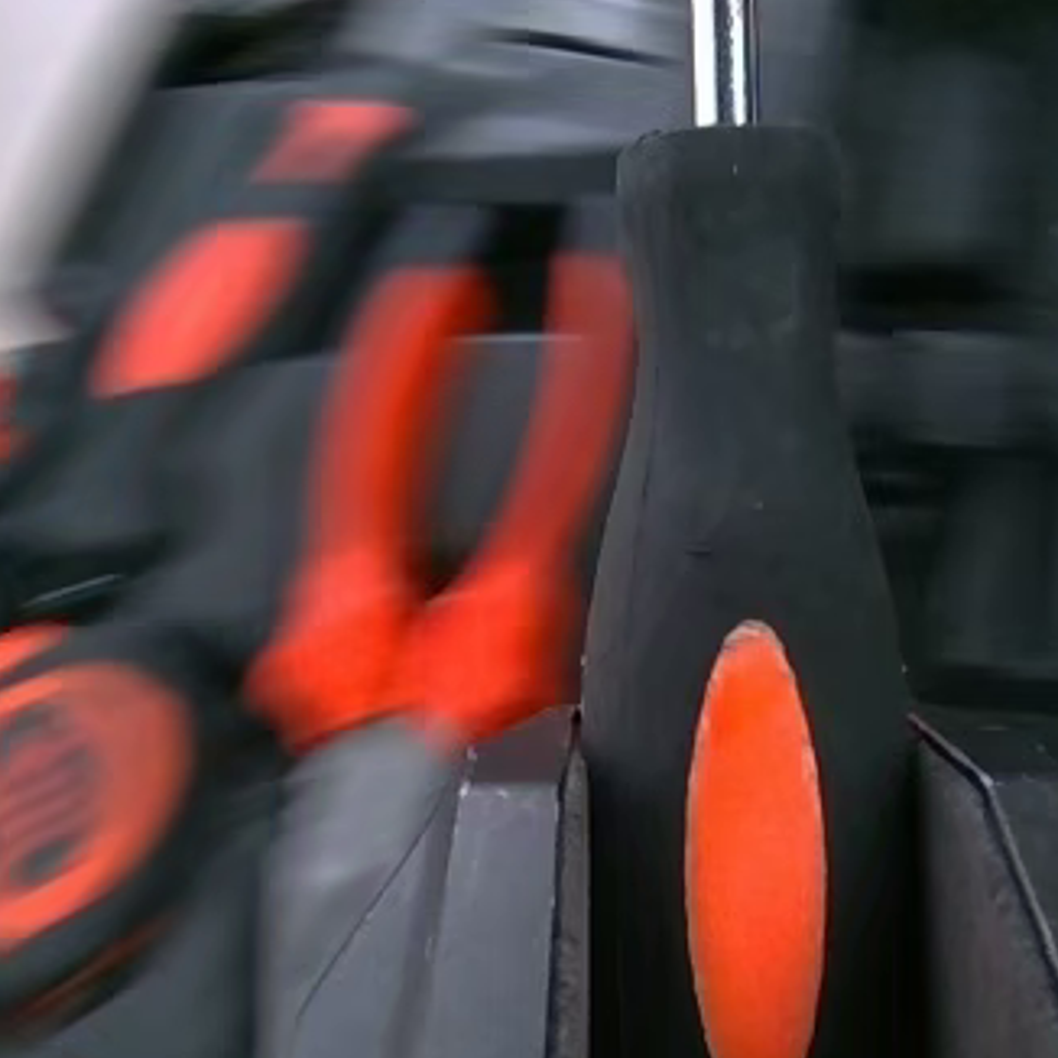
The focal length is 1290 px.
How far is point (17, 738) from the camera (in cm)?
21.7
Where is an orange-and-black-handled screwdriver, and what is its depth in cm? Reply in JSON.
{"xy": [738, 712], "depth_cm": 7.8}
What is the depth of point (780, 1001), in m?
0.076
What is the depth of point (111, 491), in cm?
23.8
